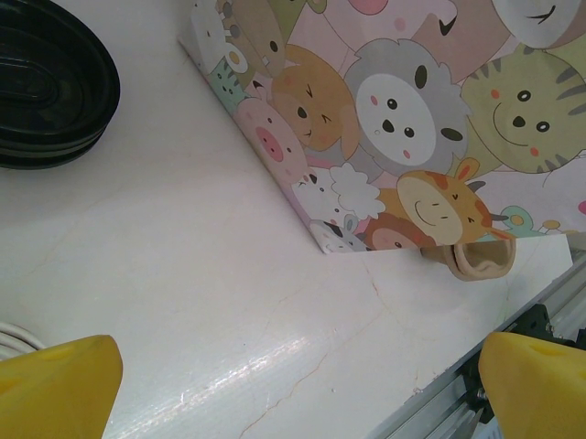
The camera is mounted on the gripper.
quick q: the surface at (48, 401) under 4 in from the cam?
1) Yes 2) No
1)

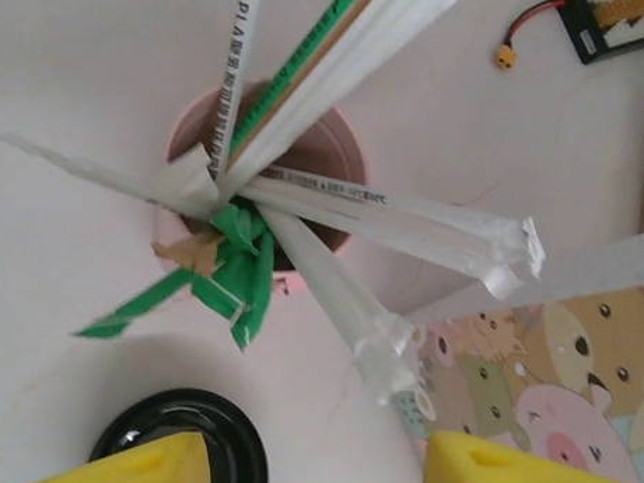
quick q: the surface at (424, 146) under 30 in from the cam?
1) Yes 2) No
1)

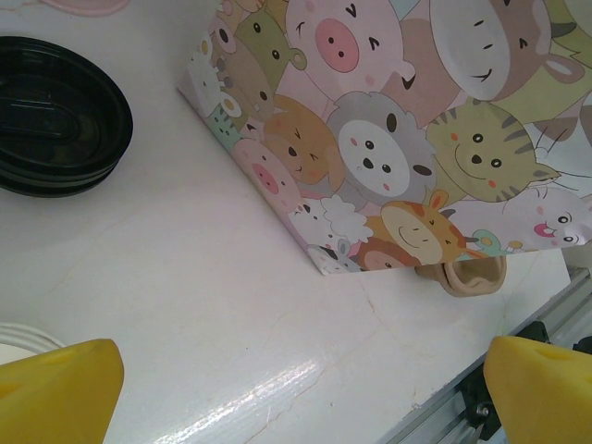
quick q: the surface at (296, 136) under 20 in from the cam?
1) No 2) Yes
2)

